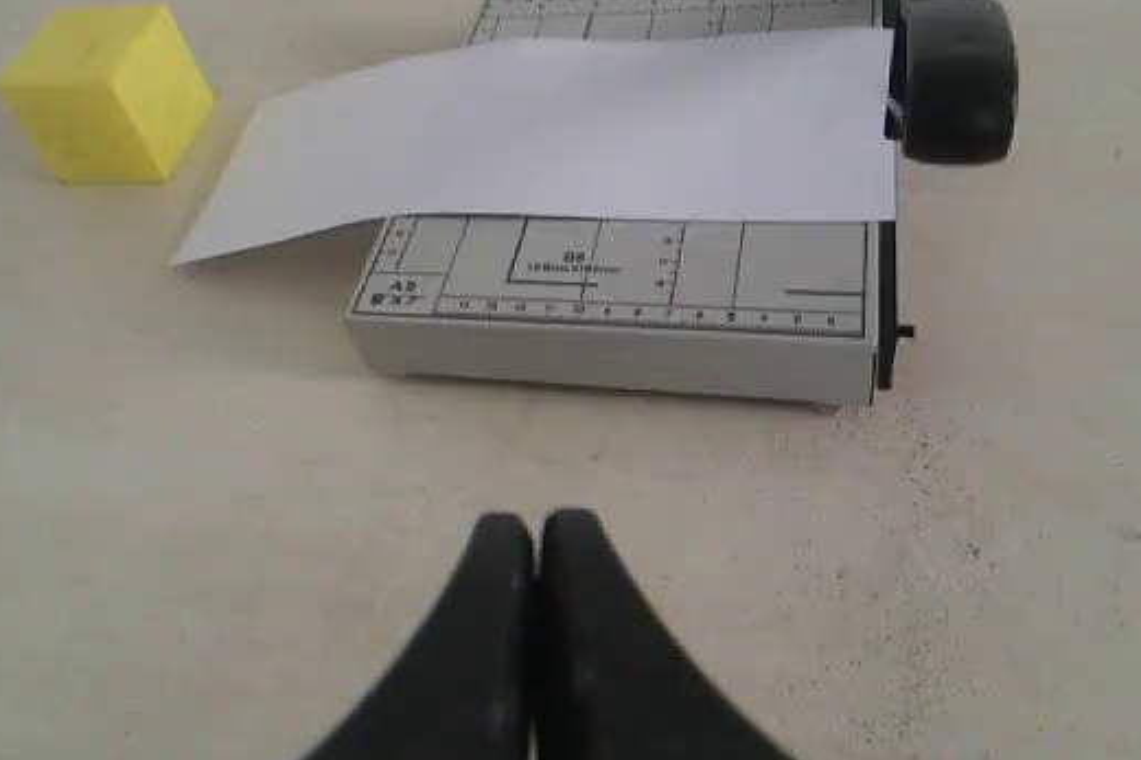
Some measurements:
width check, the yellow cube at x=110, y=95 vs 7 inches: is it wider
no
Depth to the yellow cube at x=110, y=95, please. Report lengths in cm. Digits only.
47.7
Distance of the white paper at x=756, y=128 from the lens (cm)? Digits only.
40.2
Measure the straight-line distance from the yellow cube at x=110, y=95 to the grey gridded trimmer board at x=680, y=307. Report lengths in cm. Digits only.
28.2
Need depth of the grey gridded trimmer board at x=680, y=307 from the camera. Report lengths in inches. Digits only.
13.8
